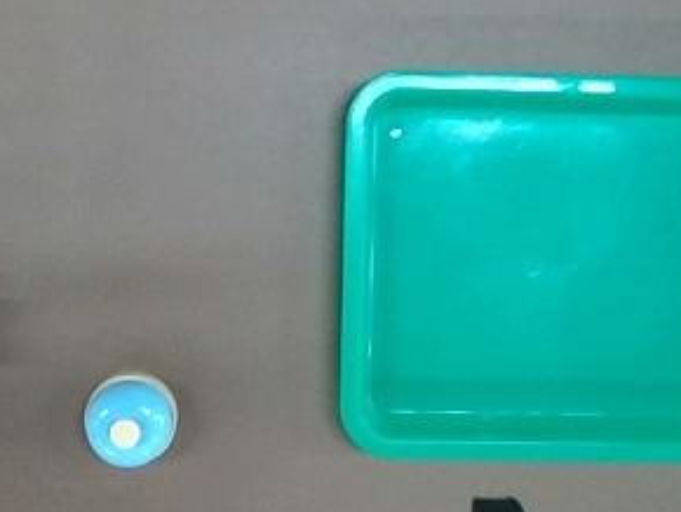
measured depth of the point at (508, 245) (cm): 65.9
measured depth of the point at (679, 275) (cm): 67.4
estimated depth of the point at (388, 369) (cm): 66.0
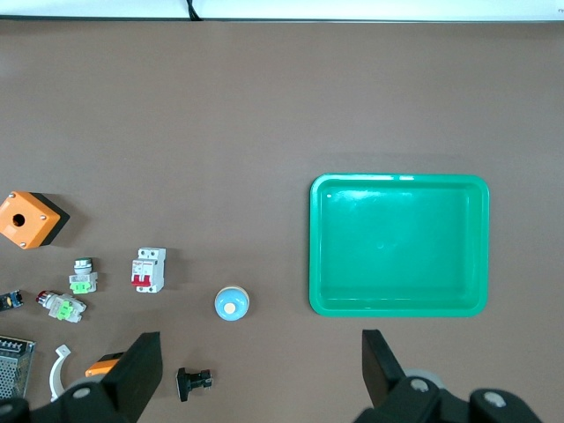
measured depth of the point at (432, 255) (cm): 65.7
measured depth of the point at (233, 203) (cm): 65.1
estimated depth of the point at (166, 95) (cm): 64.5
